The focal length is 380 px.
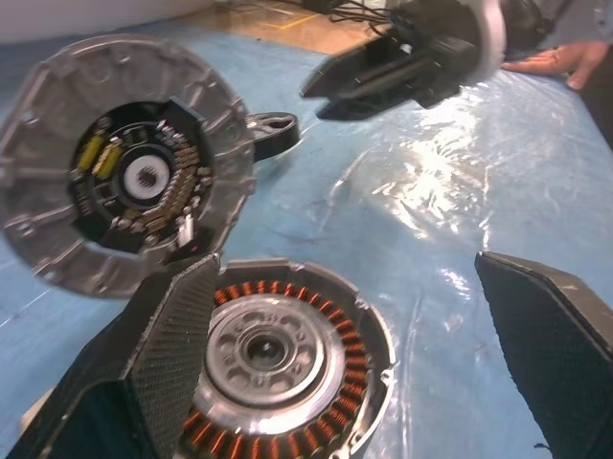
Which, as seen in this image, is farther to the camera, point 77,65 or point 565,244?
point 565,244

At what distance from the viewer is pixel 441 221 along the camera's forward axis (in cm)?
26.4

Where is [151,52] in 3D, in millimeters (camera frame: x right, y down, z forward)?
(-51, -59, 122)

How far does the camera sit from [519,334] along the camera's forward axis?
0.080 m

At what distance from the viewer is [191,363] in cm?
8.5

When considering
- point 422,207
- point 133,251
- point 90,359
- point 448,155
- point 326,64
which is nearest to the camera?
point 90,359

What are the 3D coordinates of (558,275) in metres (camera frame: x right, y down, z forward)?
(0.050, 0.008, 0.075)

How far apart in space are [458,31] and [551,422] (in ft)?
0.701

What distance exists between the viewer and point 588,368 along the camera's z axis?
0.200ft

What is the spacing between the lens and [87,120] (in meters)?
0.114

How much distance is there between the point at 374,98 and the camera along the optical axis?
8.81 inches

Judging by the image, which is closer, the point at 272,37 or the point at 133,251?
the point at 133,251

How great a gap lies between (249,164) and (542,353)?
0.418ft

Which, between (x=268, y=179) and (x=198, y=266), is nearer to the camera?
(x=198, y=266)

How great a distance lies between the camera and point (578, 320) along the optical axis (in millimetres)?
64

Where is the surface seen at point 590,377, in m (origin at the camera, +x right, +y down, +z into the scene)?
(0.046, 0.023, 0.061)

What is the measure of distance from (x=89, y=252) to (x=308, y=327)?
8.4cm

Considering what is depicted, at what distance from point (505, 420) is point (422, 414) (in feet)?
0.113

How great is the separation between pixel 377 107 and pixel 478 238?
0.109 metres

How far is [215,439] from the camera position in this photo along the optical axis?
0.386 ft

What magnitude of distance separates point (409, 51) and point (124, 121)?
0.178 m

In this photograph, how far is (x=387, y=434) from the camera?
0.149 metres

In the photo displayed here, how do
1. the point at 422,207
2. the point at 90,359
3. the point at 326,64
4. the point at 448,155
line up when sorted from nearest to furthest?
the point at 90,359, the point at 326,64, the point at 422,207, the point at 448,155
